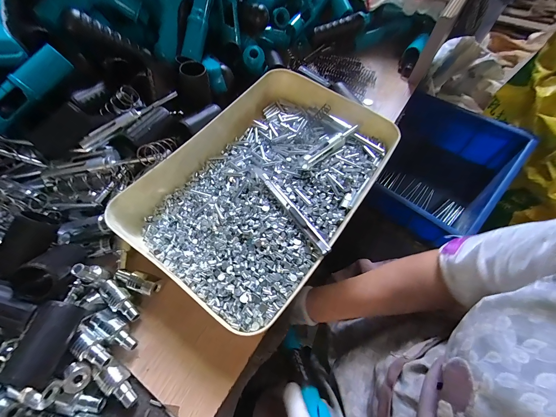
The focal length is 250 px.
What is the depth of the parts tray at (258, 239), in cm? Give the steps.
Opposite edges: (340, 95), (176, 284)
Physical size ≈ 33.0 cm
Size in the image = sqrt((340 - 176)^2 + (284 - 95)^2) = 250 px
Depth = focal length * physical size / size in the image = 250 * 33.0 / 250 = 33.0 cm
